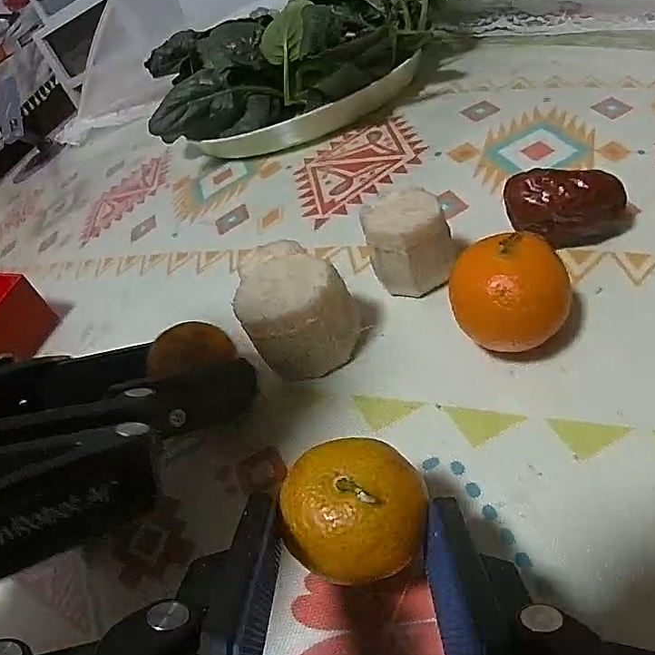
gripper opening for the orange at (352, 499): 3 centimeters
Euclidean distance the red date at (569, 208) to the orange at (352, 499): 12 centimeters
